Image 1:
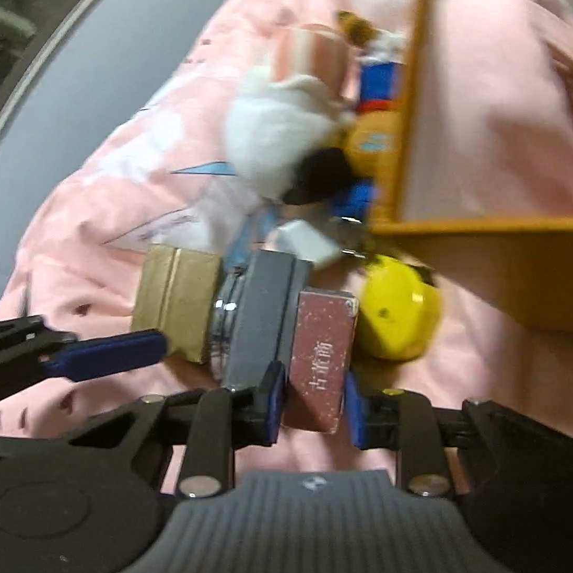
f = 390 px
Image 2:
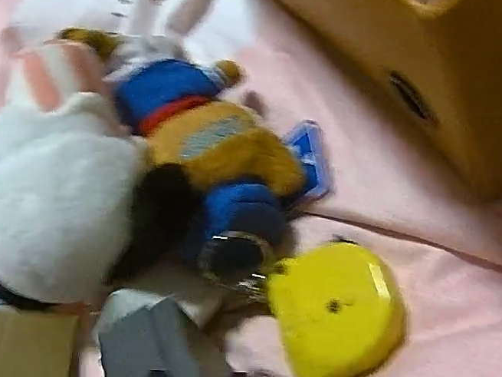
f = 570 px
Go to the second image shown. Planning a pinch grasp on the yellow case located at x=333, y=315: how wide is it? Close to 0.051 metres.
